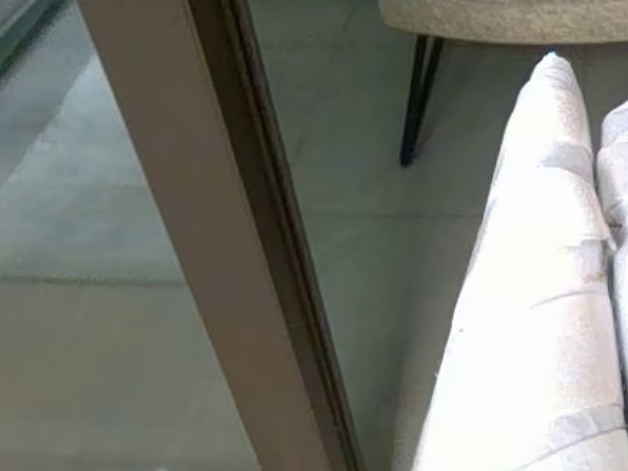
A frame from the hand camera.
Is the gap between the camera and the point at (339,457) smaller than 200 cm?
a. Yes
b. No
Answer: a.
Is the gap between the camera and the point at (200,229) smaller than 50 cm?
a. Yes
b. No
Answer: b.
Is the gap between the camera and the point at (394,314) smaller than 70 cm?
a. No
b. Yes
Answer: a.
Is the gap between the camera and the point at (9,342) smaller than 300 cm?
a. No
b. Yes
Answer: b.
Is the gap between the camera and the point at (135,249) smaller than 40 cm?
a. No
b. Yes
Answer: a.
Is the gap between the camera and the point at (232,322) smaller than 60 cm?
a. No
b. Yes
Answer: a.
